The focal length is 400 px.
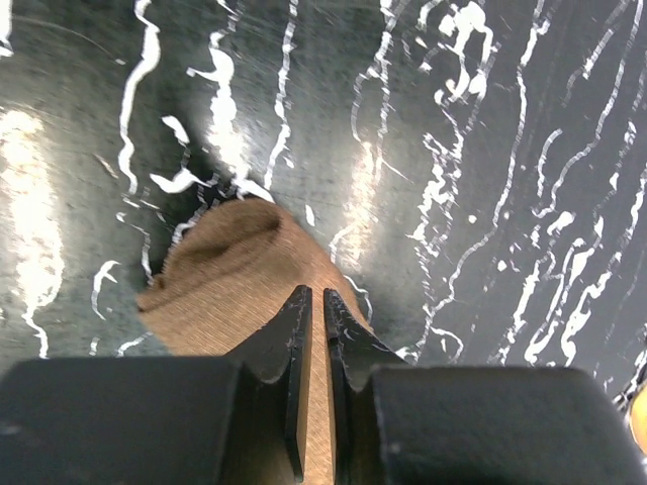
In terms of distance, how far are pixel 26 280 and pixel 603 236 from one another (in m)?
0.350

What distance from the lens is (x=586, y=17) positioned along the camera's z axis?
209 mm

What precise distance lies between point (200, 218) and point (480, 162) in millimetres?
152

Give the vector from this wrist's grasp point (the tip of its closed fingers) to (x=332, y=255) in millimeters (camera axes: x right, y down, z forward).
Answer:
(6, -15, 52)

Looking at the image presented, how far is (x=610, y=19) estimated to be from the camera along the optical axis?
21.5 centimetres

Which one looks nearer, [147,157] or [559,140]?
[147,157]

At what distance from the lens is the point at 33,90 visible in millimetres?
131

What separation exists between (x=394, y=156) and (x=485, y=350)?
17.1 centimetres

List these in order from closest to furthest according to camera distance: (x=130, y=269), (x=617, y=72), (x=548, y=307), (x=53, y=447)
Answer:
1. (x=53, y=447)
2. (x=130, y=269)
3. (x=617, y=72)
4. (x=548, y=307)

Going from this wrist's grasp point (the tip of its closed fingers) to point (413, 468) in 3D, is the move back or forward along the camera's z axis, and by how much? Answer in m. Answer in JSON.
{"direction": "back", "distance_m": 0.112}

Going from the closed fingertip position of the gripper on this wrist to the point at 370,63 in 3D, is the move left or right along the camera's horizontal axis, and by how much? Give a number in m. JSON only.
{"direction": "right", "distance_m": 0.022}

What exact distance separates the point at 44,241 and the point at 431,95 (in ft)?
0.584

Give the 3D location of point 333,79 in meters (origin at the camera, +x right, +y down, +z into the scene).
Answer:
(0.003, -0.072, 0.168)

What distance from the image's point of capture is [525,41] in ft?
0.653

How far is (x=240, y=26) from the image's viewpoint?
0.147 metres

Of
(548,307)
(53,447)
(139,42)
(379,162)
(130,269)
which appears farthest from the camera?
(548,307)

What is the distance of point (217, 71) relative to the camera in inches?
5.90

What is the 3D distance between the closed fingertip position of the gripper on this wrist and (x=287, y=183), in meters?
0.058

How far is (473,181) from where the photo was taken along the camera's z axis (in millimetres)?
220

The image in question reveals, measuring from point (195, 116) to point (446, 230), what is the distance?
14.6 centimetres

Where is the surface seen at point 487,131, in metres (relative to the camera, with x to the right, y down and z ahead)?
(0.088, -0.062, 0.211)

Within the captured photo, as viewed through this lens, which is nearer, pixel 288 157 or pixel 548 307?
pixel 288 157

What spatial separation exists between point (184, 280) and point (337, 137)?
0.091 metres

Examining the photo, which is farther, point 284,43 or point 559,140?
point 559,140

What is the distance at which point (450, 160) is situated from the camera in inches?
8.21

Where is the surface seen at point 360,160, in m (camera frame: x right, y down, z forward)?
(0.017, -0.041, 0.188)

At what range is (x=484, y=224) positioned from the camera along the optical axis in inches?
9.30
